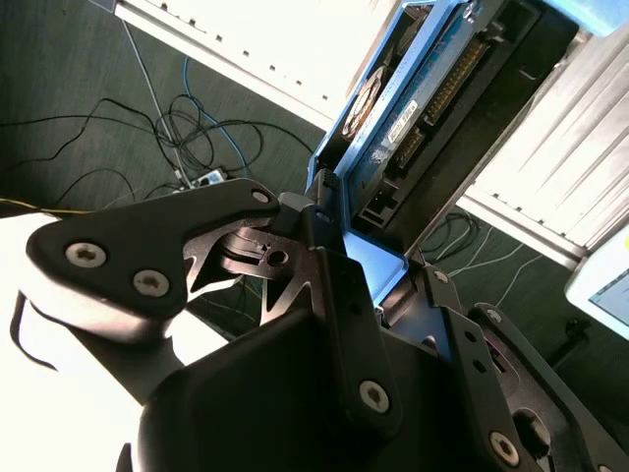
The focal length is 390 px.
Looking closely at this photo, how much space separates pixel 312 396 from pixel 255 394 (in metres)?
0.011

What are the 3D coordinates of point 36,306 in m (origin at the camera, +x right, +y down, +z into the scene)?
(-0.048, 0.012, 0.067)

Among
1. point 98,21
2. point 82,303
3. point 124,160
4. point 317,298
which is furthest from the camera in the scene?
point 124,160

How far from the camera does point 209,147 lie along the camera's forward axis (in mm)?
1434

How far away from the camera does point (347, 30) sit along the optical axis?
0.481m

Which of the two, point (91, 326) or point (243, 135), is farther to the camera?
point (243, 135)

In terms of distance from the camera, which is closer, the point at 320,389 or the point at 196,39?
the point at 320,389

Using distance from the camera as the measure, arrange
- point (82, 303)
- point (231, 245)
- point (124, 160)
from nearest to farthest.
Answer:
point (82, 303), point (231, 245), point (124, 160)

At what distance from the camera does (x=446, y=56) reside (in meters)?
0.117

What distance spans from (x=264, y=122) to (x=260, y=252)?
131.9 centimetres

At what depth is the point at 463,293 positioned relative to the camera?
1591 millimetres

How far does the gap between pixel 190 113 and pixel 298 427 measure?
4.794 ft

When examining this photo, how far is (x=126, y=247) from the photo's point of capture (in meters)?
0.074

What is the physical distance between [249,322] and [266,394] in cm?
182.8

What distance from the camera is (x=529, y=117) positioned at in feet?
1.643

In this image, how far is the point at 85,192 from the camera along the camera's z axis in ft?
5.114

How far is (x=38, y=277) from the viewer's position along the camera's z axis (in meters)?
0.064

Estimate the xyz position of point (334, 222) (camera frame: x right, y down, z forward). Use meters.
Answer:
(0.007, -0.004, 0.125)

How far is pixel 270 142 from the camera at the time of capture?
54.93 inches

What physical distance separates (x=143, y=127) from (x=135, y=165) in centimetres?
16.1

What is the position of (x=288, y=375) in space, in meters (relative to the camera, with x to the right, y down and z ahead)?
(-0.005, 0.026, 0.072)

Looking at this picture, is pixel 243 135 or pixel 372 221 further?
pixel 243 135
